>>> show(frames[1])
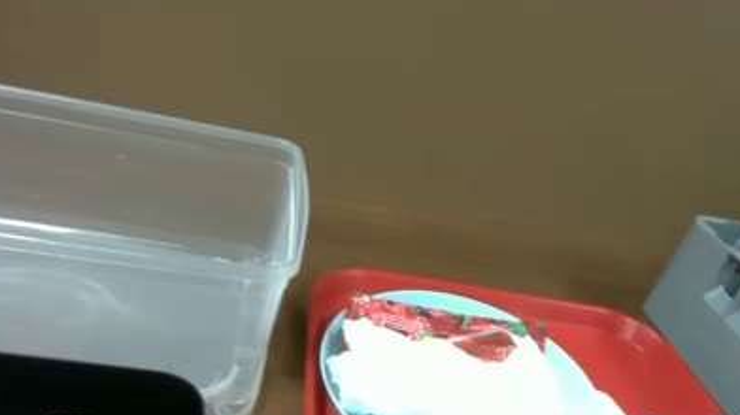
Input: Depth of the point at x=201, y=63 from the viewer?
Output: The point at x=201, y=63 sits about 575 millimetres away.
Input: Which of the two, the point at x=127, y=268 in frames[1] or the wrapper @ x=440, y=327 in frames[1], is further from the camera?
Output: The wrapper @ x=440, y=327 in frames[1], by depth.
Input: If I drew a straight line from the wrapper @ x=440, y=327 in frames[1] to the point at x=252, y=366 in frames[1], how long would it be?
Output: Somewhere around 133 millimetres.
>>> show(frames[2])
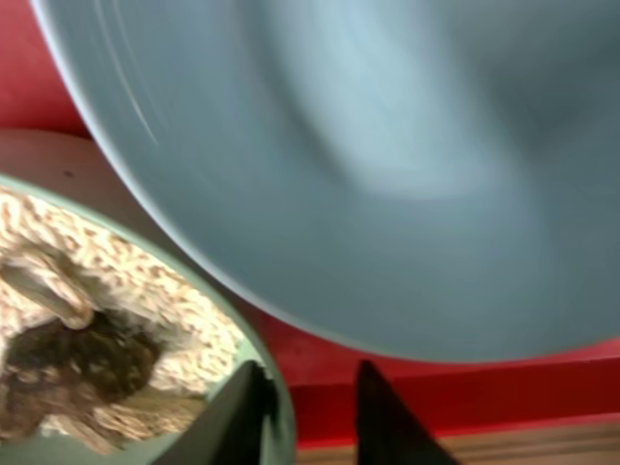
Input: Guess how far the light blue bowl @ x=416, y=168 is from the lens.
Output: That's 101 millimetres.
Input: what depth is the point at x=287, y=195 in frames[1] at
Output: Somewhere near 407 millimetres.
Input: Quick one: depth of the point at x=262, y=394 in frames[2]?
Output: Close to 88 millimetres.
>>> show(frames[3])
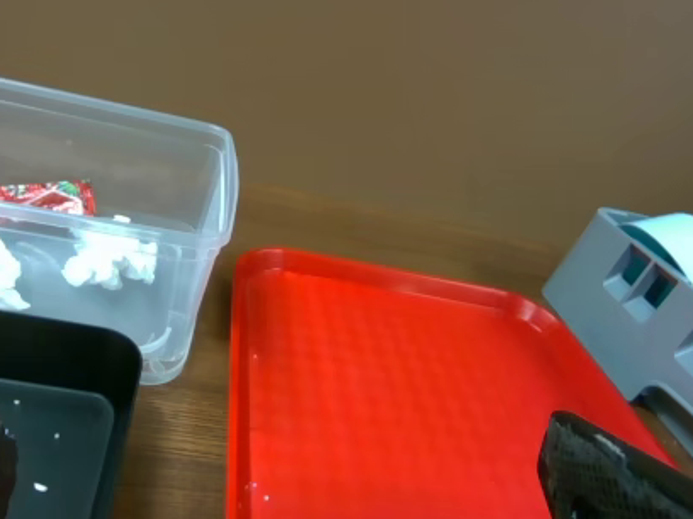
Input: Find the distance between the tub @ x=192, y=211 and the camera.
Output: Roughly 455 millimetres.
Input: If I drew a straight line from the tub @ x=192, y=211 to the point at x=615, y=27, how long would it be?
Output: They're about 476 millimetres apart.
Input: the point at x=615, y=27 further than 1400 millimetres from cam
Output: nope
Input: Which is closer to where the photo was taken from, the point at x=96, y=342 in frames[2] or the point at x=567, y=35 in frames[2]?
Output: The point at x=567, y=35 in frames[2] is the nearer one.
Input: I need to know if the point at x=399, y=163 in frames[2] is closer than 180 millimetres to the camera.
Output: yep
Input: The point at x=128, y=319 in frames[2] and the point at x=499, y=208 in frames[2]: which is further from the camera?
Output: The point at x=128, y=319 in frames[2], by depth.
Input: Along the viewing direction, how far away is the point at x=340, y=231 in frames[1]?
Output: It's roughly 568 millimetres from the lens.
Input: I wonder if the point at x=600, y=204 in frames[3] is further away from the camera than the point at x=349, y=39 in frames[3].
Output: yep
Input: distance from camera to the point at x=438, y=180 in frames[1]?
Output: Depth: 641 millimetres.
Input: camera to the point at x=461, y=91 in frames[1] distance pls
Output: The point at x=461, y=91 in frames[1] sits about 603 millimetres away.
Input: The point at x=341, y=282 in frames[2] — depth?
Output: 78 millimetres, roughly.
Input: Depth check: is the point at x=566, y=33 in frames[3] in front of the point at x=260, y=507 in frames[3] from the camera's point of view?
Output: nope
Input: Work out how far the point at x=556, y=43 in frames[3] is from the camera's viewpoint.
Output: It's roughly 596 millimetres from the lens.
